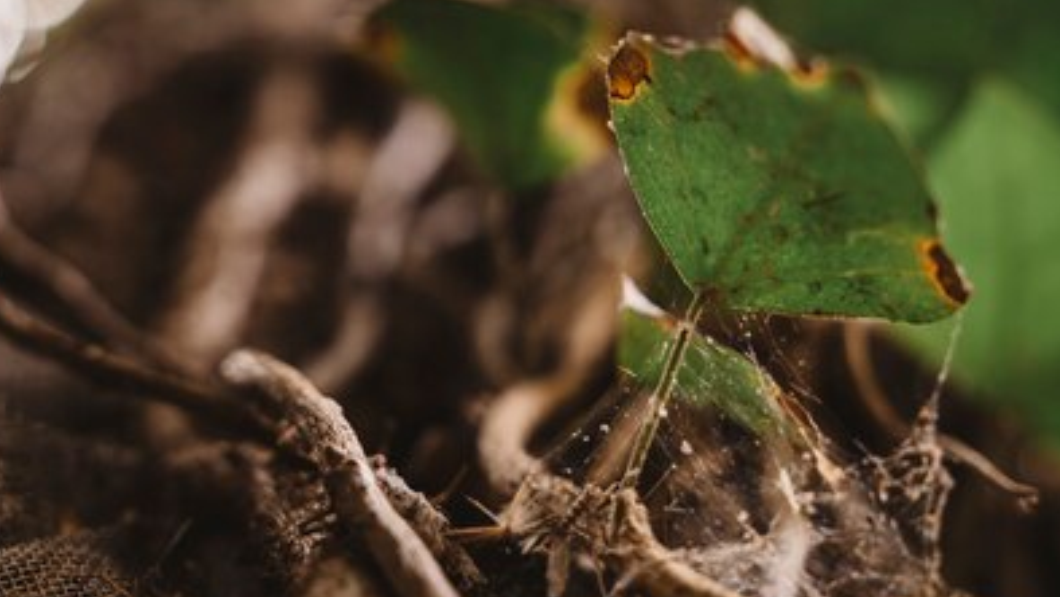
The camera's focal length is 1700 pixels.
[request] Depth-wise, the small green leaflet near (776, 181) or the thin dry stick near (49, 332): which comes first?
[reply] Should be the small green leaflet.
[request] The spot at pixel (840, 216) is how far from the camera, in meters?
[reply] Approximately 0.201 meters.
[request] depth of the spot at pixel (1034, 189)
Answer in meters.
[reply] Depth: 0.284 meters.
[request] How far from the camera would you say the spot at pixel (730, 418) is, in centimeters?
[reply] 21.0 centimeters or so.
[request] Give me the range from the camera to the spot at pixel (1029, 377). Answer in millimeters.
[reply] Close to 288 millimeters.
